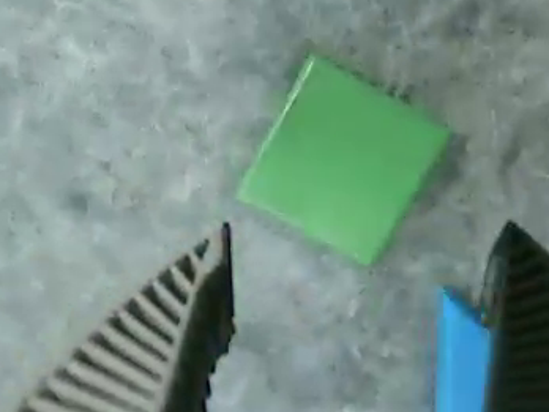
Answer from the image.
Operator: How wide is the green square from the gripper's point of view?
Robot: 3.1 cm.
